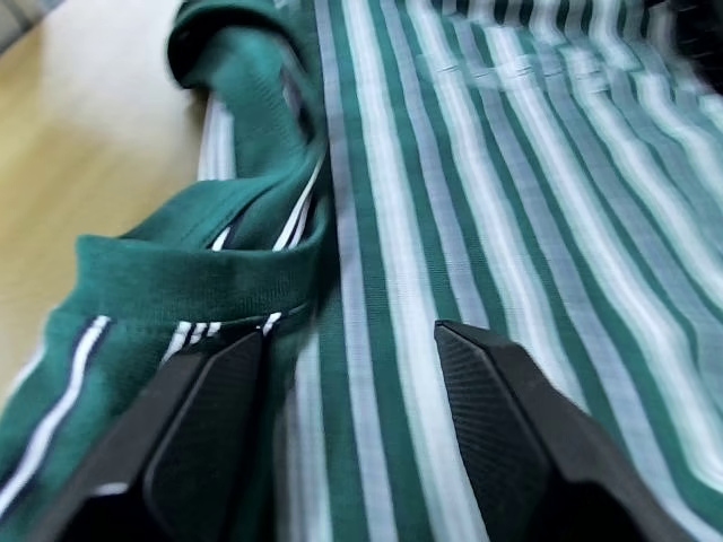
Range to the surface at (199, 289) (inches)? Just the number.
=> 3.6
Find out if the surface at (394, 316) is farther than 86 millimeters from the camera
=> yes
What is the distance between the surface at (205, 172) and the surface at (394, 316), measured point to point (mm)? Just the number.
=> 91
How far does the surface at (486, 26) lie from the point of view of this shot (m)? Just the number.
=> 0.208
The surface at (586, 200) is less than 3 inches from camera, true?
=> no
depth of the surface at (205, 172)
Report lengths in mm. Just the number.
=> 132
